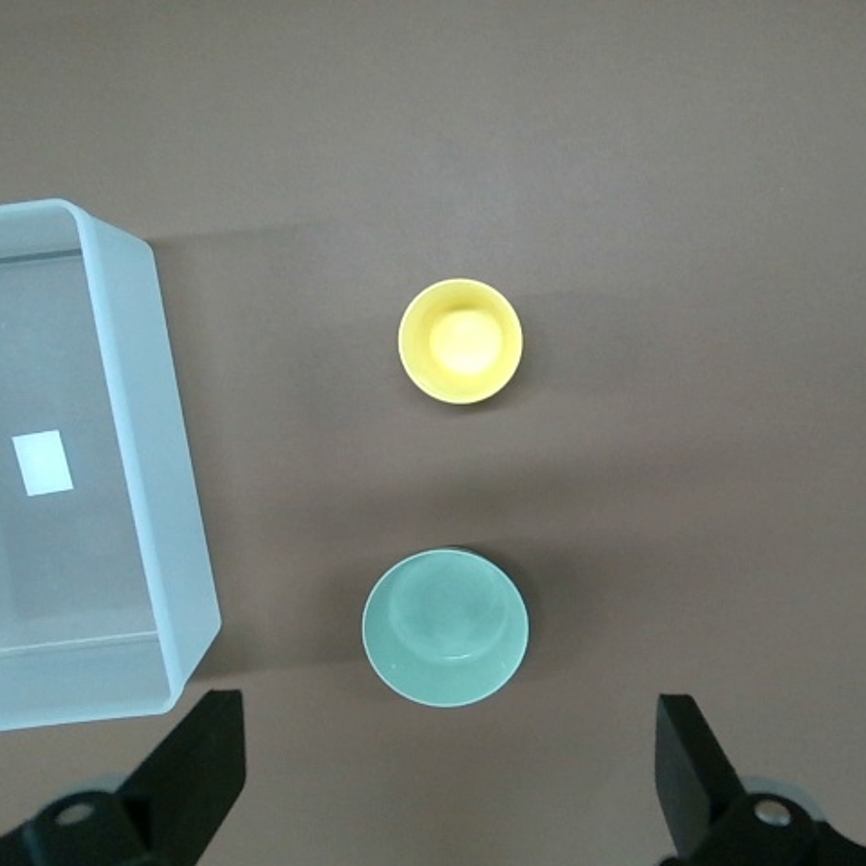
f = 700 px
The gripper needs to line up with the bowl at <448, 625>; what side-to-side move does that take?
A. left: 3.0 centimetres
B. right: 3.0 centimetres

A.

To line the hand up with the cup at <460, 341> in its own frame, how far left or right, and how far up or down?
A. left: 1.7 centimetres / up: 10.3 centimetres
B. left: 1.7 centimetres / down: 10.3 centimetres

A.

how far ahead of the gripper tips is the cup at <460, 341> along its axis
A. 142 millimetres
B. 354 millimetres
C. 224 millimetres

B.

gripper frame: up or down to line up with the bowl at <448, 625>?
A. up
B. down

B.

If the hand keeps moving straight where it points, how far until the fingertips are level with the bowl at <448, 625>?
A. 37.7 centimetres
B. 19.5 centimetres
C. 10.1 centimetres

A.

